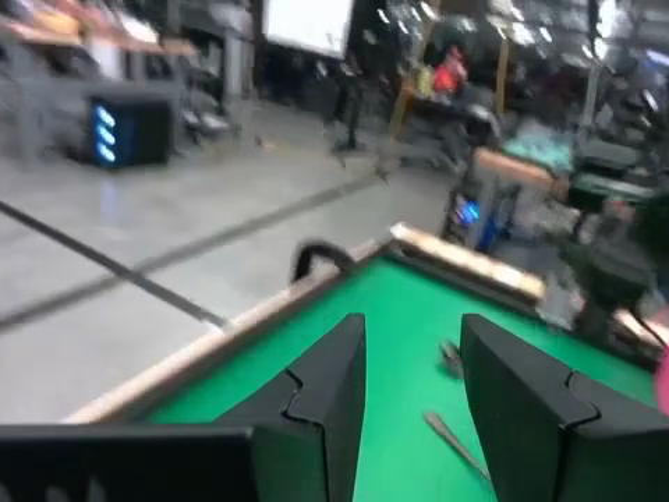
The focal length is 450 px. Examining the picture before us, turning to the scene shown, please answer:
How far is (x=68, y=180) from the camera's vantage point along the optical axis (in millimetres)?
2886

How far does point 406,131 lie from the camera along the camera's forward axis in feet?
15.406

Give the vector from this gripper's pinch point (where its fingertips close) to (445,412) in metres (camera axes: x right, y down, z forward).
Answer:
(0.102, 0.155, 0.373)

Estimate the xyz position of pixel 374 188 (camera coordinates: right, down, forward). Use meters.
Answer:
(0.341, -0.519, 3.788)

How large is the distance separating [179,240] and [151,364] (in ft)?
3.211

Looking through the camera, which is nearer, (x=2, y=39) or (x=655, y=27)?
(x=2, y=39)

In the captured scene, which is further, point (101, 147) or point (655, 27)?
point (655, 27)

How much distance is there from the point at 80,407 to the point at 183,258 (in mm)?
987

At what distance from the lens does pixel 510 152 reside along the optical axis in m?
2.041

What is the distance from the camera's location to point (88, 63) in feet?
9.666

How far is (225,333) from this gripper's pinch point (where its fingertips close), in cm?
43.4

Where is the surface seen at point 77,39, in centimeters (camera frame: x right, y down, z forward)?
(-148.9, -122.9, 275.3)

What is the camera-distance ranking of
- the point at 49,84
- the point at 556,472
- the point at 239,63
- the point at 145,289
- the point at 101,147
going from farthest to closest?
the point at 239,63 > the point at 101,147 > the point at 49,84 > the point at 145,289 > the point at 556,472

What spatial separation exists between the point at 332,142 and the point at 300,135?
0.356 m

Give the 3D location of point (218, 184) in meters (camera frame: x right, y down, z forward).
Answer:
(-0.814, -0.467, 3.276)

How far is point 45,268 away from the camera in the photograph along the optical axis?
202.2 cm

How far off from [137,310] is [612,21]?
4.794 m

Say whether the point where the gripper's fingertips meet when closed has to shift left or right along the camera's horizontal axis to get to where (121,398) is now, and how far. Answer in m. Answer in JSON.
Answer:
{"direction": "left", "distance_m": 0.206}

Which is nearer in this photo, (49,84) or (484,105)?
(49,84)

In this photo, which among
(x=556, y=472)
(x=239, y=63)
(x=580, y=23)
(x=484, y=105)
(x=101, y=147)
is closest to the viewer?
(x=556, y=472)

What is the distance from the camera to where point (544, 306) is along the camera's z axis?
70.5cm

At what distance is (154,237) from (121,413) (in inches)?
85.63

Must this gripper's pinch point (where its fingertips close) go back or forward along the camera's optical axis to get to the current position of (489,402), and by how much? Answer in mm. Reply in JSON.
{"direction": "back", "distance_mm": 25}

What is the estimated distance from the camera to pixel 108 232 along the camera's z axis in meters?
2.406

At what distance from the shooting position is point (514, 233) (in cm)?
290.1

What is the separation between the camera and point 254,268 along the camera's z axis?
2325mm

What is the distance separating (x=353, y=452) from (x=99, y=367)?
171.3cm
